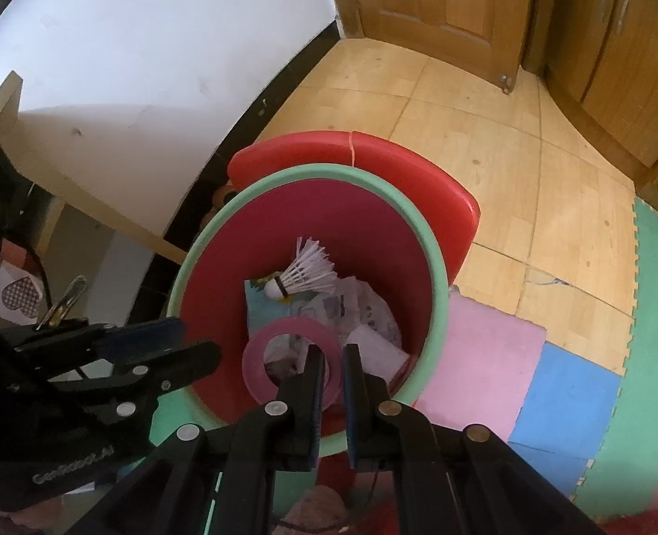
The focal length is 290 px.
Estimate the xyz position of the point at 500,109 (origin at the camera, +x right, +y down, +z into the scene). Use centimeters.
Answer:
(62.0, -58.8, 78.6)

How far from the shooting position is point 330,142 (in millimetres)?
257

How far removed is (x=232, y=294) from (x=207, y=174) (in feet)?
2.309

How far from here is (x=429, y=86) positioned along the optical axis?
2.912 ft

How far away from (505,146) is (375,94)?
512 mm

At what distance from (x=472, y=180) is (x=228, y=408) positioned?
32.12 inches

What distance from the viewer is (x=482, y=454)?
0.053 meters

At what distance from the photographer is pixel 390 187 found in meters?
0.226

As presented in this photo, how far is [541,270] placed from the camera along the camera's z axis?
606 mm

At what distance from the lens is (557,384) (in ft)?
1.630

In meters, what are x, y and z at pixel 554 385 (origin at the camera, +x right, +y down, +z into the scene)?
(0.561, 0.289, 0.498)

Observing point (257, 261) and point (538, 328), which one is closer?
point (257, 261)

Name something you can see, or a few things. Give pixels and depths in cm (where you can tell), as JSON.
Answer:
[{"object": "pink tape ring", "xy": [254, 363]}, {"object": "bin", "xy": [224, 293], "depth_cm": 31.5}]

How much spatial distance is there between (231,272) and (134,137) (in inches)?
24.07

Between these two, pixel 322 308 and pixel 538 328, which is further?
pixel 538 328

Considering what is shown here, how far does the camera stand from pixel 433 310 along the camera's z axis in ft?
0.607

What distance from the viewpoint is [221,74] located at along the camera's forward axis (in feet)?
2.396
